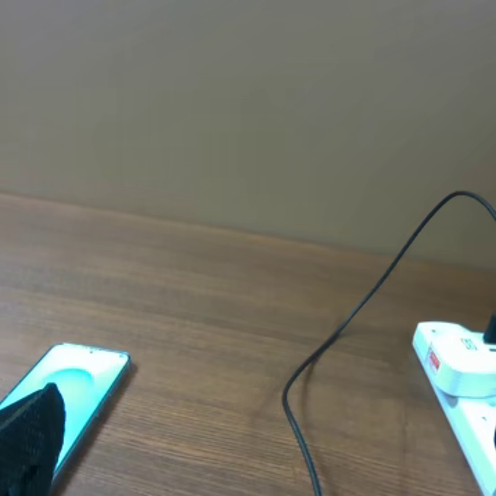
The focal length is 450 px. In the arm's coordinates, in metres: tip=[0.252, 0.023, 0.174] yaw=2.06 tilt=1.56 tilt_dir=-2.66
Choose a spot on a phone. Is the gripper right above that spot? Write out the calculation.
Phone: pixel (86, 369)
Going straight down, the gripper lands: below the picture
Error right in the picture ≈ -0.133 m
Error up in the picture ≈ 0.202 m
Picture right, in the arm's axes = (cos(yaw), sin(yaw)) = (cos(2.06), sin(2.06)) = (-0.470, 0.883)
Picture up, in the arm's axes = (-sin(yaw), cos(yaw)) = (-0.883, -0.470)
Move = error right × picture right + error up × picture up = -0.133 × (-0.470, 0.883) + 0.202 × (-0.883, -0.470) = (-0.116, -0.212) m
New position = tip + move = (0.252, 0.023) + (-0.116, -0.212) = (0.136, -0.189) m
Distance to move = √((-0.116)² + (-0.212)²) = 0.242 m
Lined up (within 0.02 m)? 0.242 ≥ 0.02, so no
